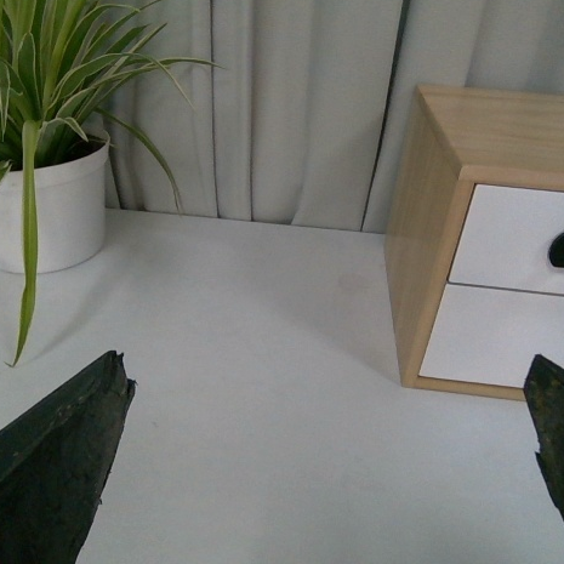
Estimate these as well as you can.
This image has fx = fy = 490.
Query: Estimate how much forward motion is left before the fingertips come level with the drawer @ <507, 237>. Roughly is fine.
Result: approx. 0.24 m
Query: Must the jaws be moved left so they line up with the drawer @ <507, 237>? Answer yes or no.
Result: no
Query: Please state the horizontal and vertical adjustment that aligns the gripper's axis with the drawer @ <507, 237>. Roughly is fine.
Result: 0.16 m right, 0.08 m down
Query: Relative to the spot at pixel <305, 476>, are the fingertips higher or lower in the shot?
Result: higher
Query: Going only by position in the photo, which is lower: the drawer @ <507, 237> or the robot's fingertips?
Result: the robot's fingertips
